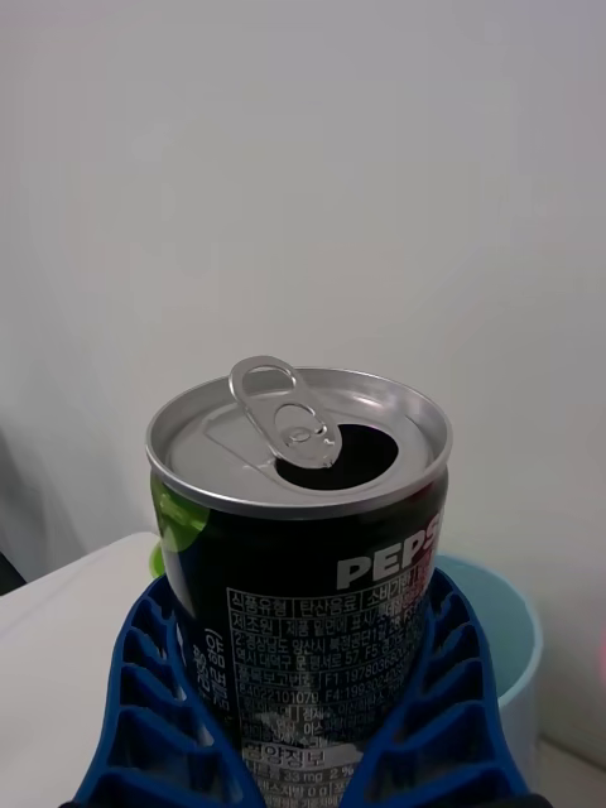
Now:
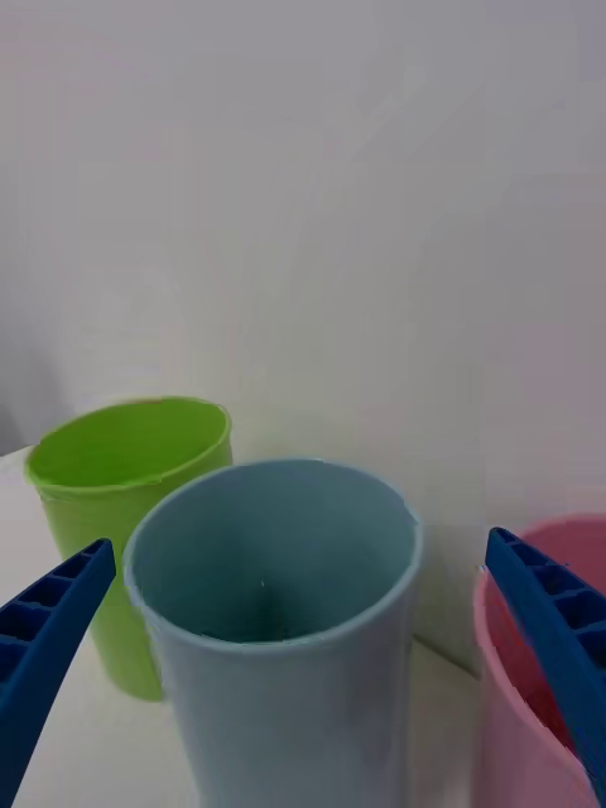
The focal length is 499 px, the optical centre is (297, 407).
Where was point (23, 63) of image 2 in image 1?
[109, 215]
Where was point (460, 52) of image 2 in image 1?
[507, 211]
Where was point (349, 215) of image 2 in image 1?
[417, 331]
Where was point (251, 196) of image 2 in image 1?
[325, 317]
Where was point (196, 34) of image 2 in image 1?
[273, 195]
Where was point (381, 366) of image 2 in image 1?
[455, 456]
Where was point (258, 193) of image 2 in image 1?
[331, 315]
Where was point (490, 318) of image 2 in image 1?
[555, 412]
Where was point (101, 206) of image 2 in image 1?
[177, 325]
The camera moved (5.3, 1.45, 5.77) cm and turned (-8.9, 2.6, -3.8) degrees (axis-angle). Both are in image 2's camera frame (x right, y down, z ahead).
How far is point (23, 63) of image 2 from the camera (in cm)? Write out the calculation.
Match in image 1: (109, 215)
Lens distortion: too large to triangulate
Depth by eye ~ 62.8 cm
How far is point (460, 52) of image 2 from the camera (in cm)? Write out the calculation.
Match in image 1: (507, 211)
Lens distortion: too large to triangulate
Depth by eye ~ 26.9 cm
